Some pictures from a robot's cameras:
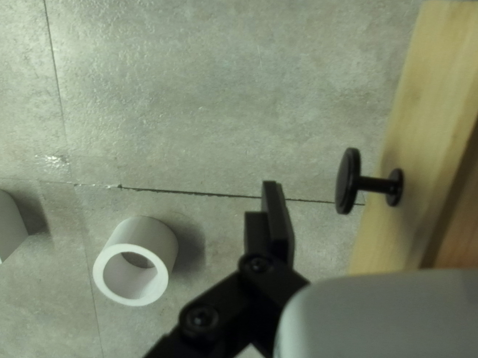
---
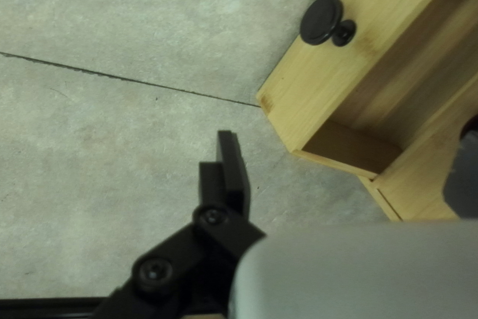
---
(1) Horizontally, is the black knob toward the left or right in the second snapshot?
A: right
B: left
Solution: A
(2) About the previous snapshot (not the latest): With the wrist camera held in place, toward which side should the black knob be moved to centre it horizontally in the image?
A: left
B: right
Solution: A
